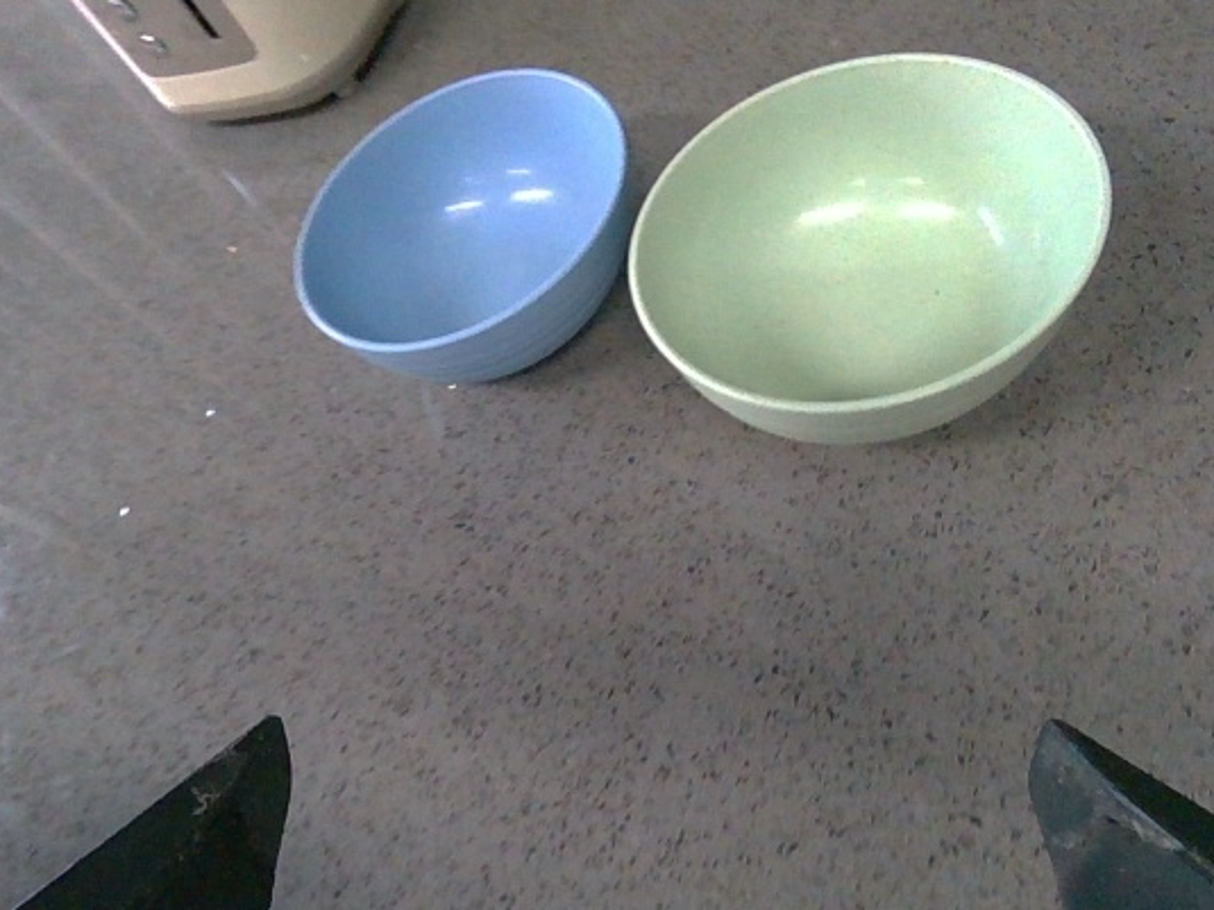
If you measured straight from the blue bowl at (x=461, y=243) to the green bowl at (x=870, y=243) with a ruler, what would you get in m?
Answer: 0.167
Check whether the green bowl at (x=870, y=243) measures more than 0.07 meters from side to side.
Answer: Yes.
